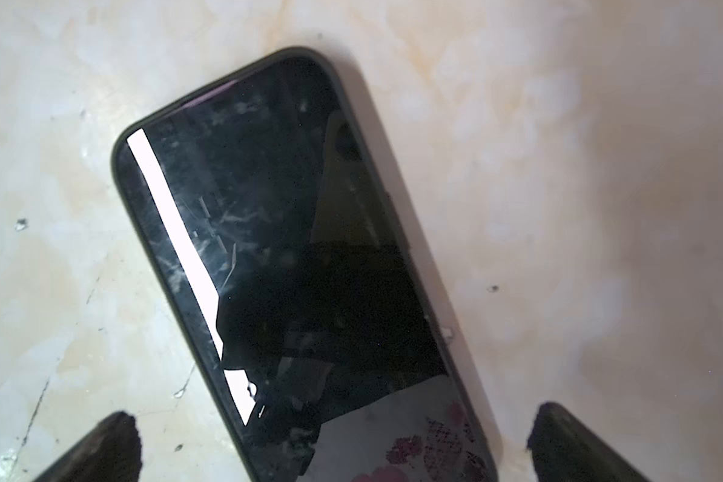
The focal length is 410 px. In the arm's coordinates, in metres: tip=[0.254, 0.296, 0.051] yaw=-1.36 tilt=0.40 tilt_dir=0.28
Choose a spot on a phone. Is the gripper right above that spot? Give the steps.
Phone: at (247, 178)
Spot straight below the gripper: (331, 361)
Offset right in the picture ≈ -0.024 m
Offset up in the picture ≈ 0.054 m
Picture right, in the arm's axes = (cos(yaw), sin(yaw)) = (cos(-1.36), sin(-1.36)) = (0.209, -0.978)
Picture up, in the arm's axes = (-sin(yaw), cos(yaw)) = (0.978, 0.209)
Move = offset right × picture right + offset up × picture up = -0.024 × (0.209, -0.978) + 0.054 × (0.978, 0.209) = (0.048, 0.035) m
New position = tip + move = (0.254, 0.296) + (0.048, 0.035) = (0.302, 0.331) m
Length of the move = √(0.048² + 0.035²) = 0.059 m
Lined up (within 0.02 m)? 0.059 ≥ 0.02, so no
